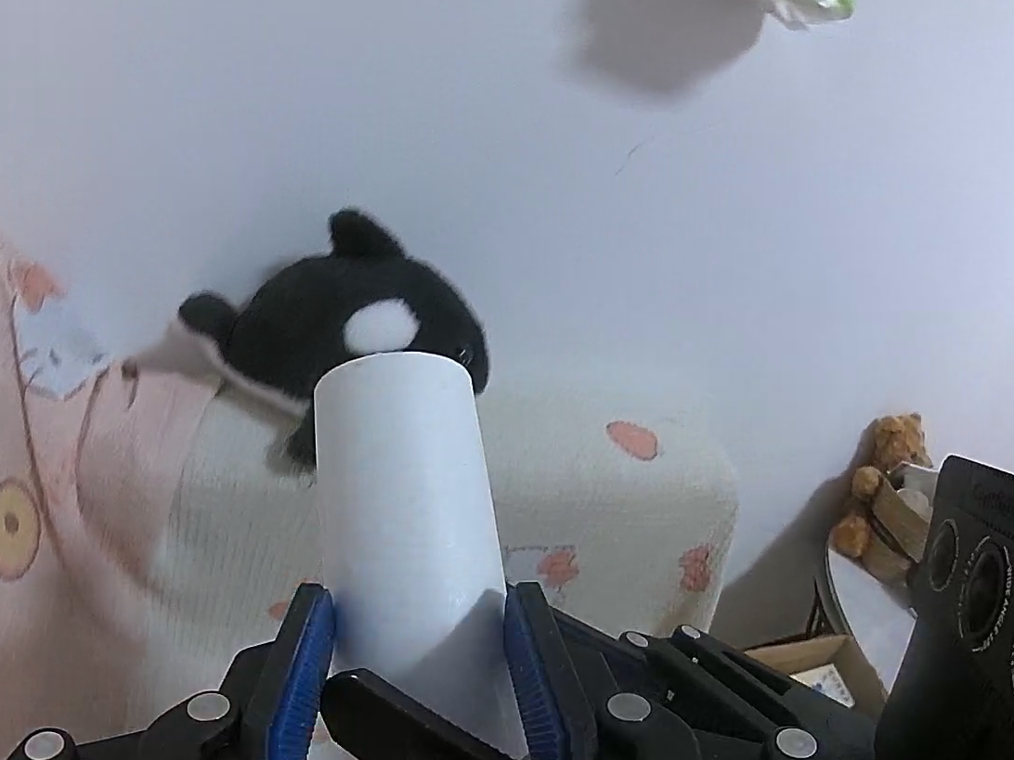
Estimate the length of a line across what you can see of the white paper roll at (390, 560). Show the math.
True size ≈ 4.1 cm
Opposite edges: (322, 569), (498, 548)
Size in pixels = √((498 − 322)² + (569 − 548)²) = 177 px
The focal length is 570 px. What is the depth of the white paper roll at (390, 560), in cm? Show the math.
Depth = focal length × true size / size in pixels = 570 × 4.1 / 177 = 13.2 cm
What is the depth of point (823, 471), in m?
0.73
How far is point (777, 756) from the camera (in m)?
0.06
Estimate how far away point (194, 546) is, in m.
0.41
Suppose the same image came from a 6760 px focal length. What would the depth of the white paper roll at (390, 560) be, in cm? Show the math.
Depth = focal length × true size / size in pixels = 6760 × 4.1 / 177 = 156.6 cm
